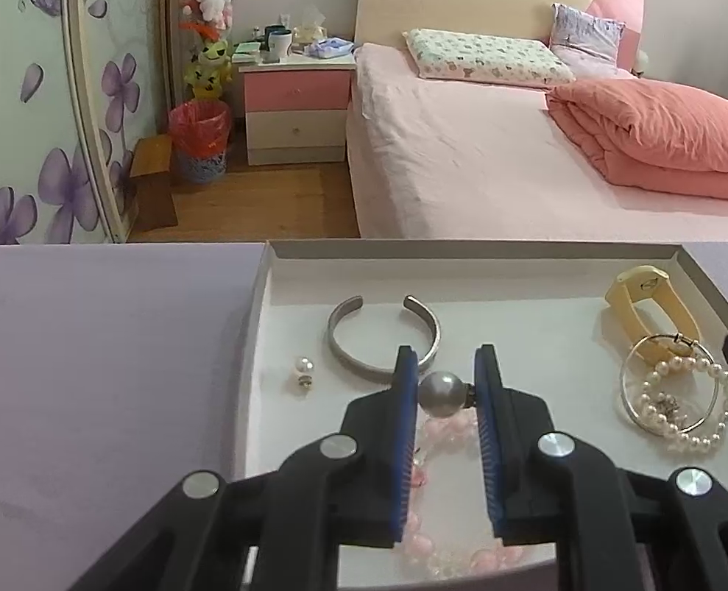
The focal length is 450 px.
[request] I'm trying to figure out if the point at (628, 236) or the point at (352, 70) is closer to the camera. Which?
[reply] point at (628, 236)
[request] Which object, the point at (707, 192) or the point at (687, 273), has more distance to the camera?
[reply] point at (707, 192)
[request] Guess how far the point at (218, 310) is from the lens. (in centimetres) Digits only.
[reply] 28.7
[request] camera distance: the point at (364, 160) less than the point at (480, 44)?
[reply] Yes
